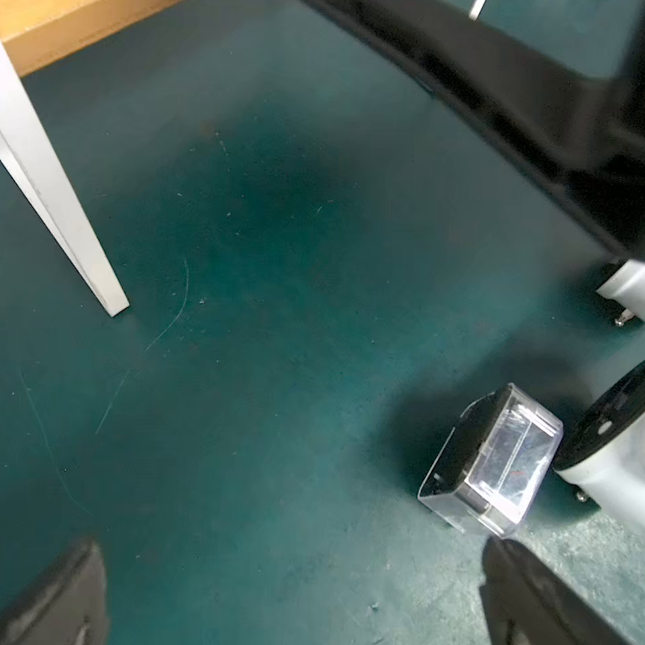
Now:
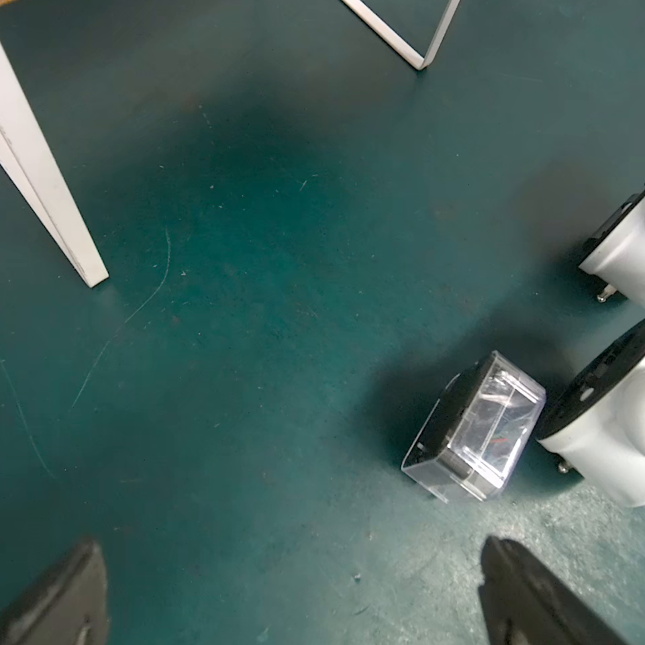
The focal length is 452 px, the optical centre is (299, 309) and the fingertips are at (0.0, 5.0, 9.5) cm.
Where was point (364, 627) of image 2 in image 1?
out of view
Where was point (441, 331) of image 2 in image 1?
[457, 357]
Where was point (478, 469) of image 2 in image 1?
[495, 504]
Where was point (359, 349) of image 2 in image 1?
[375, 376]
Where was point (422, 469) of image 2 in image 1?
[439, 500]
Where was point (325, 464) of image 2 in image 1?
[342, 492]
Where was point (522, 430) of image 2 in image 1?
[540, 462]
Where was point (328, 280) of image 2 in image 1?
[344, 307]
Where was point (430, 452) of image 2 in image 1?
[447, 485]
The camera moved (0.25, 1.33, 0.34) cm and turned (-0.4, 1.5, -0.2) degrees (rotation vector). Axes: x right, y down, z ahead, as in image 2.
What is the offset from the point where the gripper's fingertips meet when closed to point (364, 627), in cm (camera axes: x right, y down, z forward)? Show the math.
Same point in image 1: out of view, so can't triangulate
Depth by eye ~ 21.4 cm
Right of the camera ~ 3.1 cm
Down from the camera ~ 14.2 cm
From the fingertips = (right, down, depth) - fingertips = (3.1, 14.2, 21.4) - (0.0, 5.0, 9.5) = (3.1, 9.2, 11.9) cm
Between the fingers? no
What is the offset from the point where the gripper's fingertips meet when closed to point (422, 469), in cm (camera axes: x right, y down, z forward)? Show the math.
Same point in image 1: (439, 500)
Lens distortion: small
Without the rotation = (439, 500) rotated by (0.4, -1.5, 0.2) degrees = (425, 495)
Parallax in y = 495 - 469 = 26 px
Pixels from centre = 495 - 309 = 186 px
Depth = (focal length * move down - pixels from centre * move ahead) / parallax = (452 * 1.33 - 186 * 0.34) / 26 = (601.16 - 63.24) / 26 = 537.92 / 26 = 20.7 cm
Right of the camera ~ 5.6 cm
Down from the camera ~ 6.9 cm
From the fingertips = (right, down, depth) - fingertips = (5.6, 6.9, 20.7) - (0.0, 5.0, 9.5) = (5.6, 1.9, 11.2) cm
Between the fingers? no
